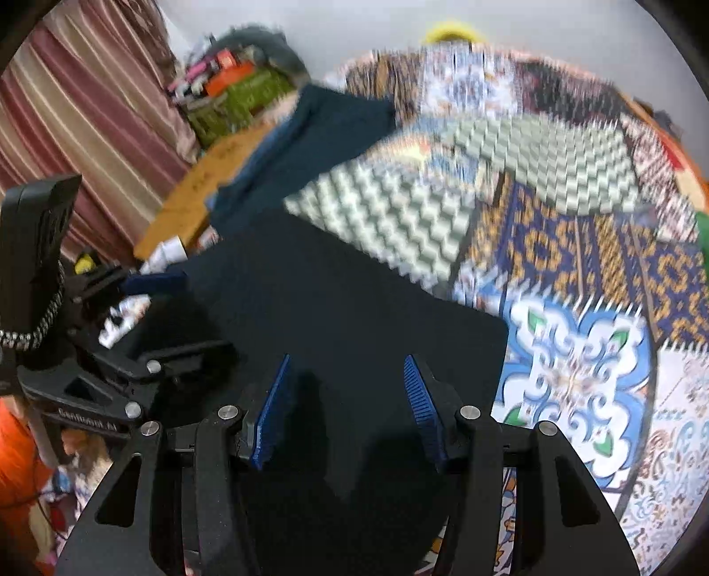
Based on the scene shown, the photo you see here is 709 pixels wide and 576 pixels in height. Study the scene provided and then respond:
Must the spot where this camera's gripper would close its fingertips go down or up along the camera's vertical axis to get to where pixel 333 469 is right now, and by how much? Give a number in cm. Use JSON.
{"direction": "down", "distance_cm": 4.9}

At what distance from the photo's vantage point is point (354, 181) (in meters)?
0.250

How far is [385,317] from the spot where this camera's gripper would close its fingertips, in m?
0.041

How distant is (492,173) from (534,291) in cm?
12.7

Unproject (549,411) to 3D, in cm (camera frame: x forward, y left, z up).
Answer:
(12.4, -12.7, -7.4)

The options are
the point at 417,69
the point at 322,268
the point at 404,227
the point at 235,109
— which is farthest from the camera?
the point at 235,109

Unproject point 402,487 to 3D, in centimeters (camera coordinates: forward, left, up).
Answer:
(10.3, -2.6, -9.0)

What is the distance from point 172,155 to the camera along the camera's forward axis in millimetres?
1268

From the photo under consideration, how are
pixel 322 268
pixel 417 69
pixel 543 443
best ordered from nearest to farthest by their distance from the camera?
pixel 543 443 < pixel 322 268 < pixel 417 69

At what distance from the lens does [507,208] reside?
211 millimetres

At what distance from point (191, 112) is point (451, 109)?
1.619 metres

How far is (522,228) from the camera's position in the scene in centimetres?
20.6

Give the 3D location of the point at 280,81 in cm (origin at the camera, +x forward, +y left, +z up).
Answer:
(122.3, 39.2, 125.8)

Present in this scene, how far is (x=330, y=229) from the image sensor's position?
244mm

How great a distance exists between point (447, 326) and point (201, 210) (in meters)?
0.595

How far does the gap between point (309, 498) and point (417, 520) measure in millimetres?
52

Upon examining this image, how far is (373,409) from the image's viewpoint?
0.130 metres

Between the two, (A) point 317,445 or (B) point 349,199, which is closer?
(A) point 317,445

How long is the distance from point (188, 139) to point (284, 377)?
75.13 inches

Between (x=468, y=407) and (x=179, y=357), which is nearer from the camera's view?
(x=468, y=407)

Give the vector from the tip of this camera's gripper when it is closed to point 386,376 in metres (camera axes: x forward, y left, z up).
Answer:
(0.008, -0.020, -0.007)

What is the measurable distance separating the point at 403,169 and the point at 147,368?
0.255 m

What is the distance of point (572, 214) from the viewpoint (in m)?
0.210

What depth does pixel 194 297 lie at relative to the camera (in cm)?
19.4

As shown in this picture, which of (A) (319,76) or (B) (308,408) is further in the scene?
(A) (319,76)

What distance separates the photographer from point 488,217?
0.211 m

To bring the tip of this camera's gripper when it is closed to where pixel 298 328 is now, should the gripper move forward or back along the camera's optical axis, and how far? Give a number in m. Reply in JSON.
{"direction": "forward", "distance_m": 0.033}
